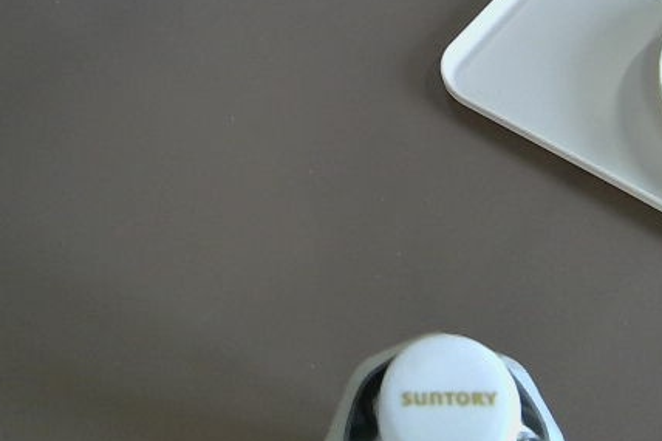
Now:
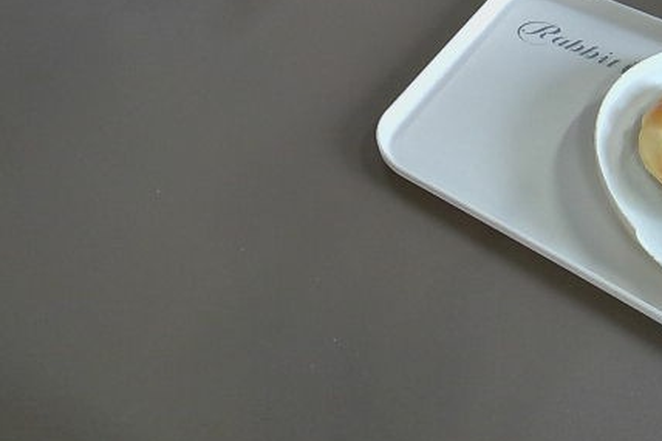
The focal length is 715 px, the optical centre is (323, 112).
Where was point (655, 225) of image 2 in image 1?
out of view
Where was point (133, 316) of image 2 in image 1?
[212, 229]
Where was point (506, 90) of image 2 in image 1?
[570, 25]
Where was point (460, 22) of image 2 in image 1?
out of view
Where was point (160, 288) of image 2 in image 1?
[236, 205]
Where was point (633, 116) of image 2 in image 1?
out of view
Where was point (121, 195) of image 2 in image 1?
[199, 122]
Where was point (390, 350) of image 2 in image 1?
[453, 264]
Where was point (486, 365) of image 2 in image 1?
[545, 280]
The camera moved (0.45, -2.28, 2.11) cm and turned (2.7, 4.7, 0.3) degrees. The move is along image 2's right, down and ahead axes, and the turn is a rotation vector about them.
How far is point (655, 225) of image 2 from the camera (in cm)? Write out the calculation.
Match in image 1: out of view, so can't triangulate
Depth by eye ≈ 41.4 cm
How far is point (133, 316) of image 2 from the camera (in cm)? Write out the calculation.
Match in image 1: (212, 229)
Lens distortion: small
With the camera's turn undone = (212, 229) rotated by (-2.7, -4.7, -0.3) degrees = (150, 267)
Shift in y = 267 − 316 = -49 px
Pixels from centre = 267 − 112 = 155 px
Depth = (focal length × move down − pixels from centre × move ahead) ÷ shift = (715 × (-2.28) − 155 × 2.11) ÷ (-49) = (-1630.2 − 327.05) ÷ (-49) = -1957.25 ÷ (-49) = 39.9 cm
